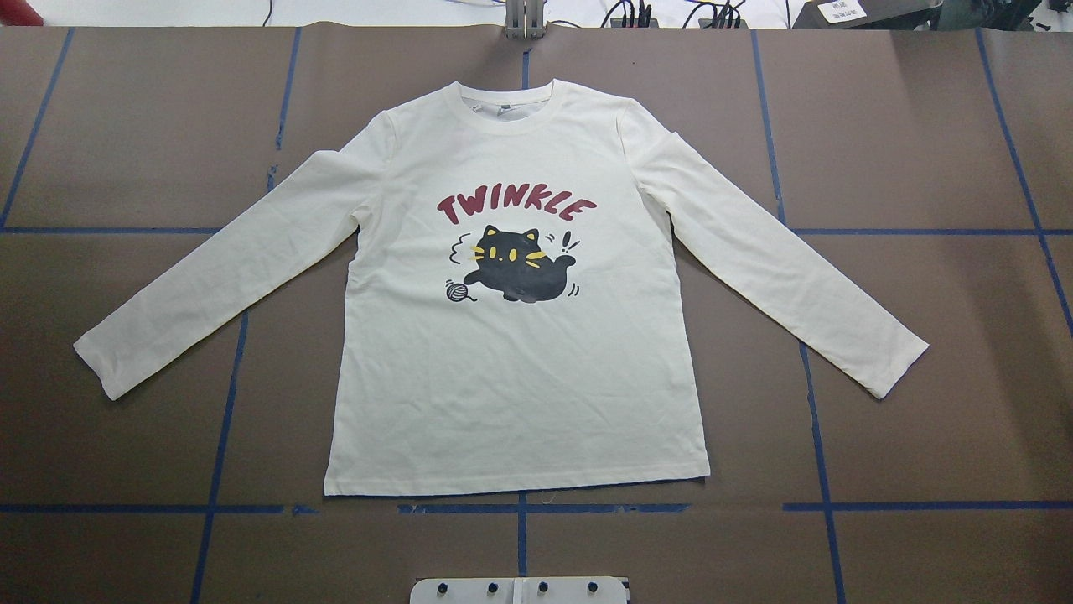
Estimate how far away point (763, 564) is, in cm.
73.7
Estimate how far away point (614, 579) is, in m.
0.723
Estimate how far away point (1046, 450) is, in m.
0.795
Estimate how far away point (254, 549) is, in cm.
73.7
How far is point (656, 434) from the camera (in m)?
0.793
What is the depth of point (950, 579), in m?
0.735
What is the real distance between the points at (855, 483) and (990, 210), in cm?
51.0
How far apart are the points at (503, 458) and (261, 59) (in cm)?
80.0
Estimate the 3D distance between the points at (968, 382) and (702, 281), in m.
0.390
